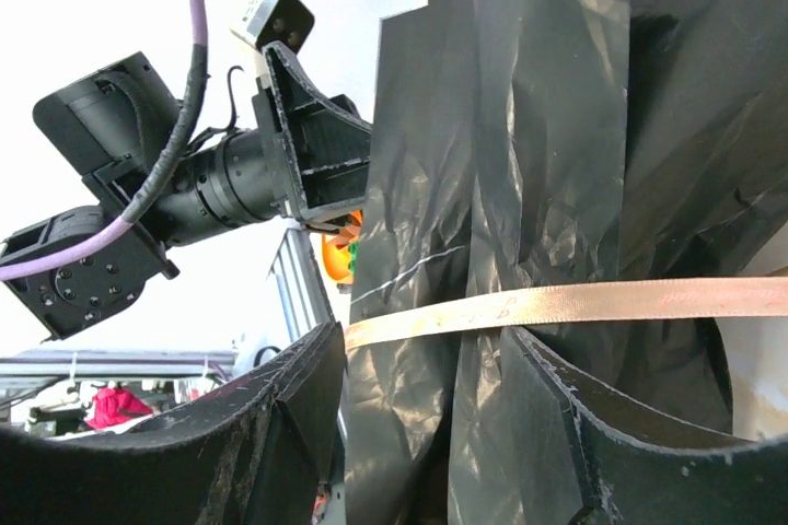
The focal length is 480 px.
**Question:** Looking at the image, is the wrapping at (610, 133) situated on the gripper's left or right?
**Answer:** right

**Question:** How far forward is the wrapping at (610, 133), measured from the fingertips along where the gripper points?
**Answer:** 2.9 centimetres

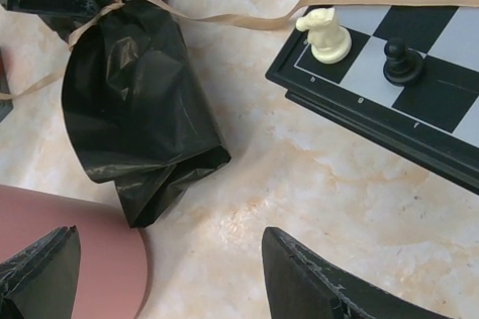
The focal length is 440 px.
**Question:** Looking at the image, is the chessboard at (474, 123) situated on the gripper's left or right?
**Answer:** right

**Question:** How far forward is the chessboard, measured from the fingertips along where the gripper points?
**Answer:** 8.5 centimetres

